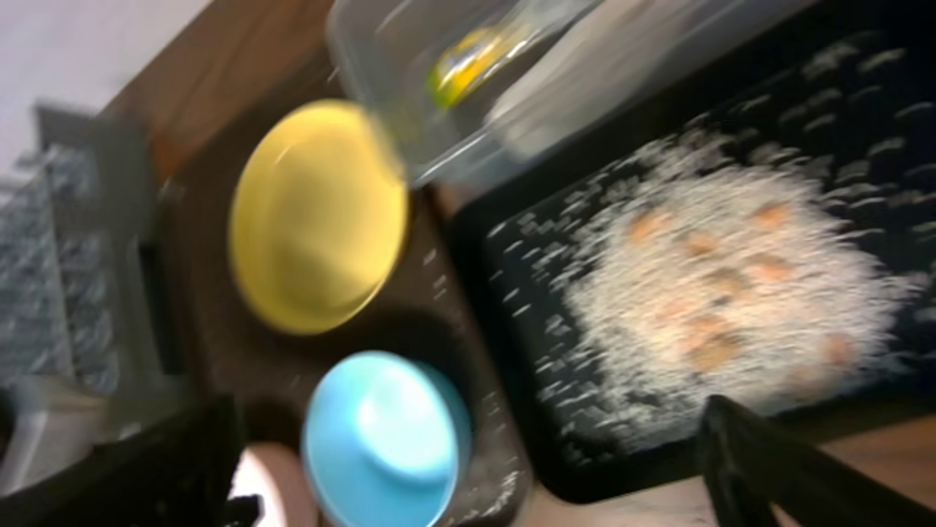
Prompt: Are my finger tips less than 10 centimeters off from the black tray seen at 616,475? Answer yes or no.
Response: no

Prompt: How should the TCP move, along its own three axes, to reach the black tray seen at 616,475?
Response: 9.1 centimeters right, 16.3 centimeters down, 13.4 centimeters forward

